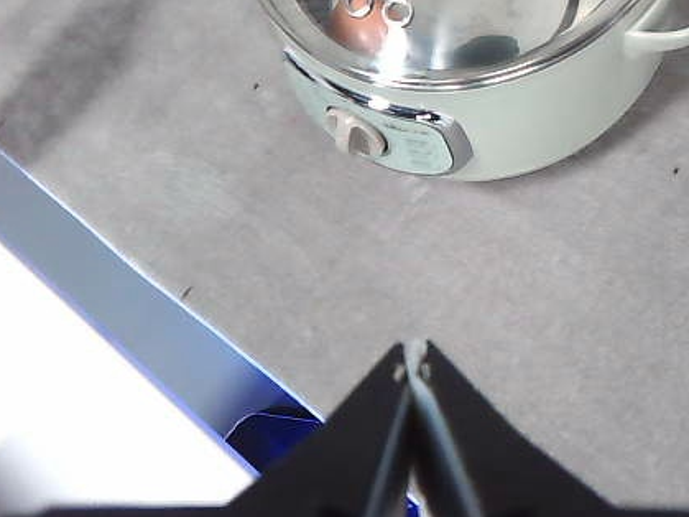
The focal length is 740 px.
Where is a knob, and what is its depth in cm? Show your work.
Position in the image: (356, 137)
Edges: (326, 122), (383, 150)
Apparent size = √((383 − 326)² + (150 − 122)²) = 64 px
Physical size ≈ 3.8 cm
Distance from the camera = focal length × physical size / apparent size = 740 × 3.8 / 64 = 43.9 cm
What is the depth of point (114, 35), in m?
0.584
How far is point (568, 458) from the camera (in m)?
0.424
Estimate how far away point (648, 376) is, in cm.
43.0
